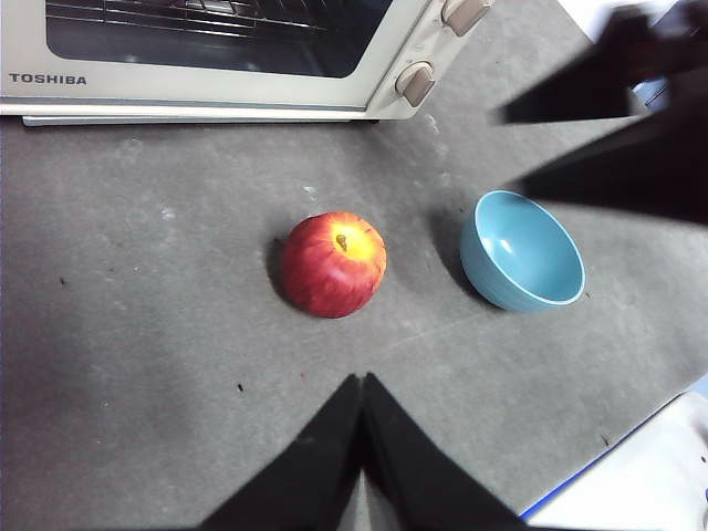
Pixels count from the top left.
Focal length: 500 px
| width of the apple in scene | 7.6 cm |
| the bowl observed depth | 50.6 cm |
| the apple camera depth | 33.5 cm |
